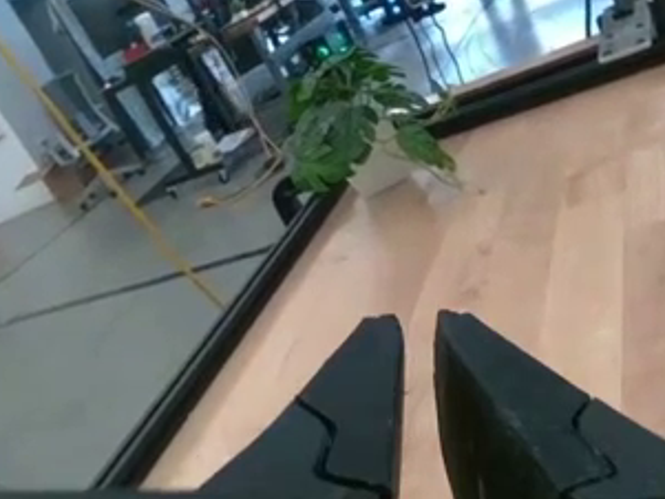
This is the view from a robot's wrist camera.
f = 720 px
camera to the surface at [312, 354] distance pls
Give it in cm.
51.4
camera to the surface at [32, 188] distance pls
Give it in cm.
502.5
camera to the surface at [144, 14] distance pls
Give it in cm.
436.3
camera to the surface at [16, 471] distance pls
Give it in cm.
238.8
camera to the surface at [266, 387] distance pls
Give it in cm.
50.6
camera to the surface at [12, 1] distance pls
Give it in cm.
453.4
